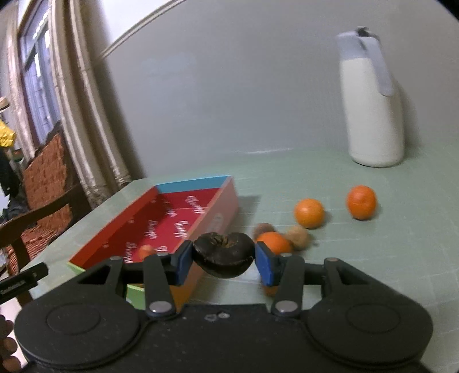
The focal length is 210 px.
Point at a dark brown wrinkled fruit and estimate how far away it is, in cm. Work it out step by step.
Pixel: (224, 257)
Opposite edges: (223, 234), (223, 278)
Size in the image = 278 - 234 = 44 px
True size: about 2.7 cm
Depth = focal length * true size / size in the image = 210 * 2.7 / 44 = 12.9 cm
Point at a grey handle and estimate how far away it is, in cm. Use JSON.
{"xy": [379, 71], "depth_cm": 22.1}
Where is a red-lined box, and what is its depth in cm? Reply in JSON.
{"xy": [172, 218], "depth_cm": 38.6}
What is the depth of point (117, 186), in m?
0.78
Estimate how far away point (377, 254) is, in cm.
17.9
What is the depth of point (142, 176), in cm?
81.7
